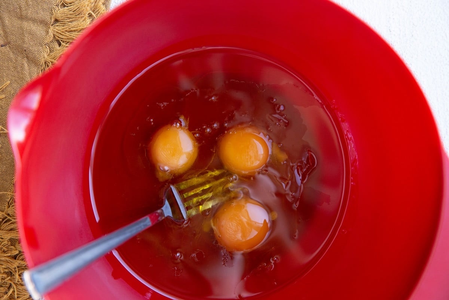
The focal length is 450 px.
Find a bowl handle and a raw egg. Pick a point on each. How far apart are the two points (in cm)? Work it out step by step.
Bowl handle: pixel (27, 110), depth ≈ 26.3 cm
Raw egg: pixel (241, 224), depth ≈ 33.0 cm
Offset across the image ≈ 14.8 cm
Depth offset = 33.0 - 26.3 = 6.7 cm
Straight-line distance = √(offset across the image² + depth offset²) = √(14.8² + 6.7²) = 16.2 cm
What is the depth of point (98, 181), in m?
0.35
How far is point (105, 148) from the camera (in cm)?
34.7
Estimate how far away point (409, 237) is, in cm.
30.7
